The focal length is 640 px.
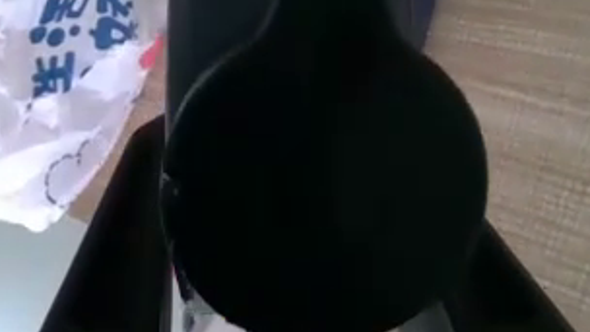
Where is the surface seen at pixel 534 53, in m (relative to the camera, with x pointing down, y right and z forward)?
(-0.044, 0.092, 0.260)

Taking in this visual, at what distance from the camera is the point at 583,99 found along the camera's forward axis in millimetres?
253

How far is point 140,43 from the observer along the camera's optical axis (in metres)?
0.303

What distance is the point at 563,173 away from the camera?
257 millimetres

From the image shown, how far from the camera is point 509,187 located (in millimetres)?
266

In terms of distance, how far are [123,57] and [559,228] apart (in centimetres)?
20.4

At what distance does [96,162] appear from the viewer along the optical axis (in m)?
0.361

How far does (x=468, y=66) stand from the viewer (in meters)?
0.271

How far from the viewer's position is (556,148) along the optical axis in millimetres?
258

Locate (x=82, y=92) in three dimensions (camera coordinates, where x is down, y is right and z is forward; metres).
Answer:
(-0.036, -0.104, 0.302)

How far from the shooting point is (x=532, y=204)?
0.263 meters

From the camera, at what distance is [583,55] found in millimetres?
252

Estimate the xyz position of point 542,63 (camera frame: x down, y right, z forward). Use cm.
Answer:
(-4.0, 9.4, 25.9)
